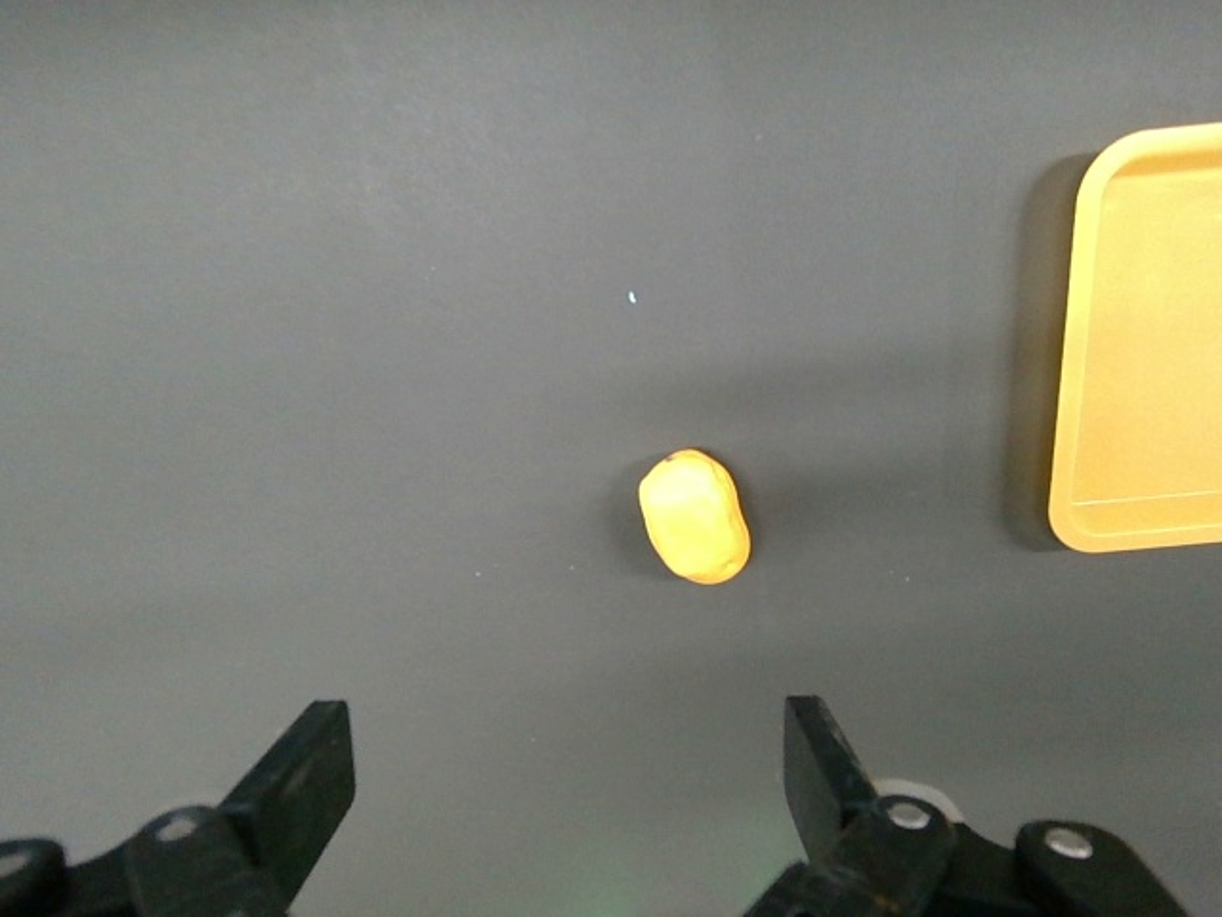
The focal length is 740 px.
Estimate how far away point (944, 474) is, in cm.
51.1
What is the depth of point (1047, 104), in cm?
44.0
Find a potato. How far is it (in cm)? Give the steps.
Position in the image: (694, 516)
Endpoints: (673, 454), (716, 582)
Size in pixels = √((716 - 673)² + (582 - 454)²) = 135 px
Actual size ≈ 9.1 cm
Distance from the camera = focal length · actual size / size in pixels = 740 · 9.1 / 135 = 49.9 cm
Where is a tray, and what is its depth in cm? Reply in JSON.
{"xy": [1144, 346], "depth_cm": 48.1}
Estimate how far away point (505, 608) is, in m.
0.540
